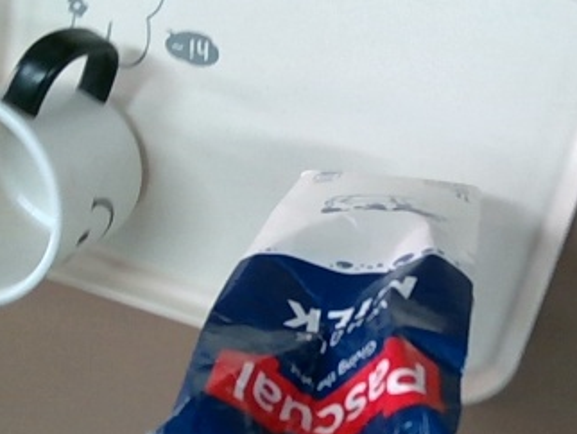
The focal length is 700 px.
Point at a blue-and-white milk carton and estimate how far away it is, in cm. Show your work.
Location: (334, 375)
Opposite edges: (174, 407), (461, 407)
Span in the image = 461 - 174 = 287 px
True span ≈ 4.6 cm
Distance = focal length × true span / span in the image = 700 × 4.6 / 287 = 11.2 cm
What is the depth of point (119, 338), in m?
0.399
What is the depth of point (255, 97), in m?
0.349
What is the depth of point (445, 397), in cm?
11.3
